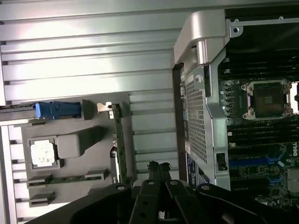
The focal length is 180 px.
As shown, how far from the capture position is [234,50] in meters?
0.334

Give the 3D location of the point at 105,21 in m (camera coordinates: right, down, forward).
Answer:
(-0.086, -0.184, 0.361)

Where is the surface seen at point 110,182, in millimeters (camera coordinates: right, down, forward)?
(-76, 137, 367)

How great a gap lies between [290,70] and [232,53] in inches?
4.65

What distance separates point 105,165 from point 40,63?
0.243 metres

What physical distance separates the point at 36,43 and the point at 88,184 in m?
0.299

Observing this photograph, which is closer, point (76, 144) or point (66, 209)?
point (66, 209)

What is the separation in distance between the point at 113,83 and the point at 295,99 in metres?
0.349

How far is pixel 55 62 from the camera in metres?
0.365

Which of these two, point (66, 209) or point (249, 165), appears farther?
point (249, 165)

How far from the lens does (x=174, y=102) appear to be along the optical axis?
35.4 cm

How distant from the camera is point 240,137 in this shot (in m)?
0.351

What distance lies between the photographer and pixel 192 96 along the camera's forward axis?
0.903 ft

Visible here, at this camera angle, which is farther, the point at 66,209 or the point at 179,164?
the point at 179,164

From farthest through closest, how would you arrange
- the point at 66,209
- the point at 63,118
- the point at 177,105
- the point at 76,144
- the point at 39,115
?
the point at 177,105
the point at 63,118
the point at 76,144
the point at 39,115
the point at 66,209

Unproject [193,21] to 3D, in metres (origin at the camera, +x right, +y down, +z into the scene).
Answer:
(0.050, -0.105, 0.204)

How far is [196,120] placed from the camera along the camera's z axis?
0.264m

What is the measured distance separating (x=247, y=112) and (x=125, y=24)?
0.961ft

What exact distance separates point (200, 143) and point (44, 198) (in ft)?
1.001

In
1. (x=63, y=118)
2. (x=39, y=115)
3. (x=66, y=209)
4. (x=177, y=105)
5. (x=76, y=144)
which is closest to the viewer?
(x=66, y=209)

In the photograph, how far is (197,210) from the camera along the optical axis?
77mm

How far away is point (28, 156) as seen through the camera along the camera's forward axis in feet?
1.179

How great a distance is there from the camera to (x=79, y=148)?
0.225 metres
